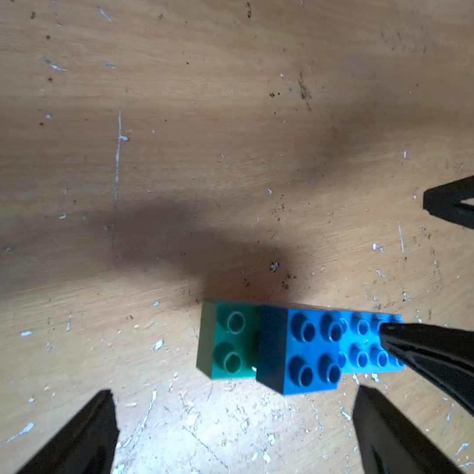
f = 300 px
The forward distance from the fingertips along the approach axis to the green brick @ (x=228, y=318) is 3.9 cm.
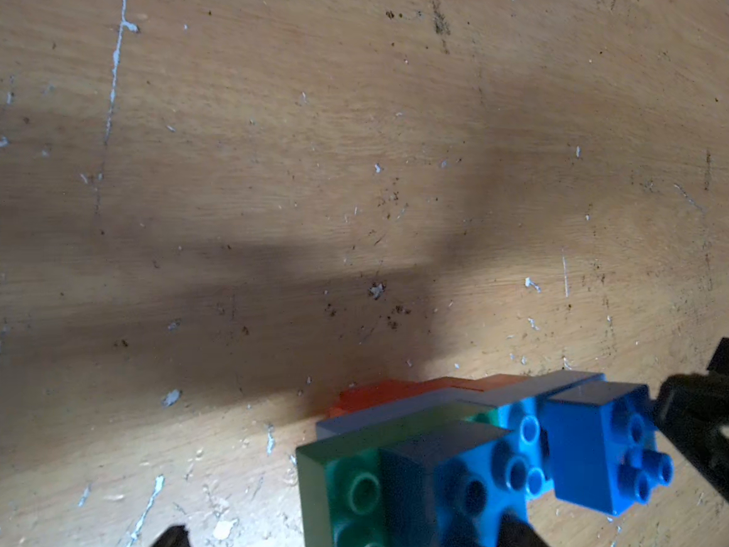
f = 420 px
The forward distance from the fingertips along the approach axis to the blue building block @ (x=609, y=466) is 2.9 cm.
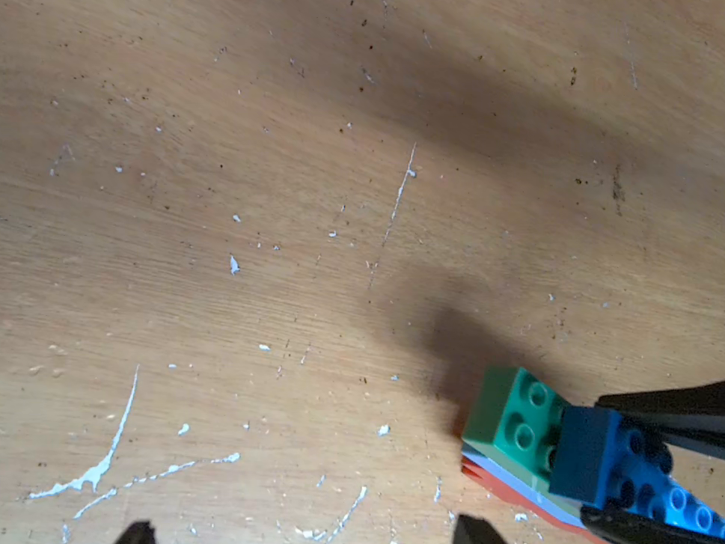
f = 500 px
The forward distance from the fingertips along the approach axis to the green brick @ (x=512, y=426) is 9.1 cm.
